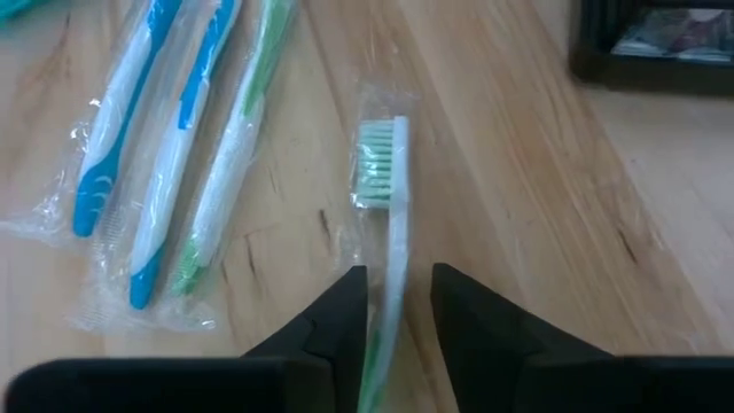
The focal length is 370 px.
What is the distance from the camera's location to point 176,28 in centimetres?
14.7

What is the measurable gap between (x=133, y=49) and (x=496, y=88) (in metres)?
0.135

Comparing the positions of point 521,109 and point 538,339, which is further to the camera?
point 521,109

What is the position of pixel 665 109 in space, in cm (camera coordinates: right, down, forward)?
(9.3, -3.1, 11.5)

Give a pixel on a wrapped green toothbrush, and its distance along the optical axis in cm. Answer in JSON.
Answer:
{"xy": [384, 201], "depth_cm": 11.6}

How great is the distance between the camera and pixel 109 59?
0.152 meters

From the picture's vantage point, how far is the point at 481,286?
88mm

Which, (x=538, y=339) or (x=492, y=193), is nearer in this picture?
(x=538, y=339)

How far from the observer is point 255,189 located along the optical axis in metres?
0.127

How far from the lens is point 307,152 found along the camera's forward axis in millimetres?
128

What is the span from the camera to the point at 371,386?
0.344 feet

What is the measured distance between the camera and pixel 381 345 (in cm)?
10.7

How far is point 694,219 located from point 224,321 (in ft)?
0.471

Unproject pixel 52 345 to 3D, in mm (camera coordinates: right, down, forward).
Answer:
(-106, 45, 123)

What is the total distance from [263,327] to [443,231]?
6.3 centimetres

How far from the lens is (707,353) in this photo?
9.7 cm

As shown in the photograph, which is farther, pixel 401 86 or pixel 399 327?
pixel 401 86

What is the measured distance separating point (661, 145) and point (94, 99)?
8.04 inches
